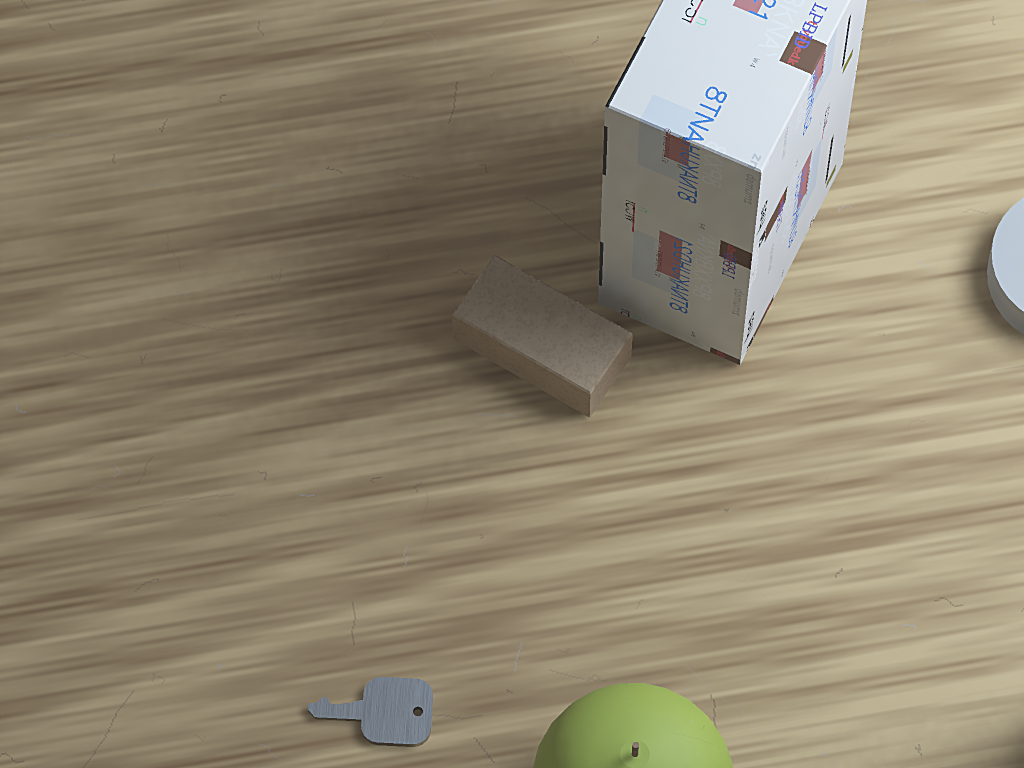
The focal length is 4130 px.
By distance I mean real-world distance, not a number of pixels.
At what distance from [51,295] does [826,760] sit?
37.1 cm

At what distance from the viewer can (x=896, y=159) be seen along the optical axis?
1716 millimetres

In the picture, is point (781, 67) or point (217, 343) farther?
point (217, 343)

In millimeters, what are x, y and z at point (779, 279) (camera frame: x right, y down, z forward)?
(109, -43, 1681)

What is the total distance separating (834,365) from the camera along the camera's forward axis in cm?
167.7

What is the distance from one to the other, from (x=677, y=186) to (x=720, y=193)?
20 millimetres

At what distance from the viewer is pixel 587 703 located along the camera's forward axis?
1.56 meters

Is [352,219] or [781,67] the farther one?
[352,219]

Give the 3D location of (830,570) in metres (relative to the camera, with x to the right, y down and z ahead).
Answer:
(0.127, 0.074, 1.641)

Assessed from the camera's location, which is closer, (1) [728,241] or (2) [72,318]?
(1) [728,241]

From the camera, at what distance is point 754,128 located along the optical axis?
1.53m

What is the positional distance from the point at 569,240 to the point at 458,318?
69mm

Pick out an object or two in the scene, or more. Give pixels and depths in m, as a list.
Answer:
- key (386, 711): 1.614 m

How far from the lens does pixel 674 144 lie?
153.2 cm

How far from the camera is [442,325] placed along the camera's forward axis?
1685 millimetres

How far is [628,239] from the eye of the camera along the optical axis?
1622 mm

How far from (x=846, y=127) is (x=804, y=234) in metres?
0.05

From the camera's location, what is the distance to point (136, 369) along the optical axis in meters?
1.68
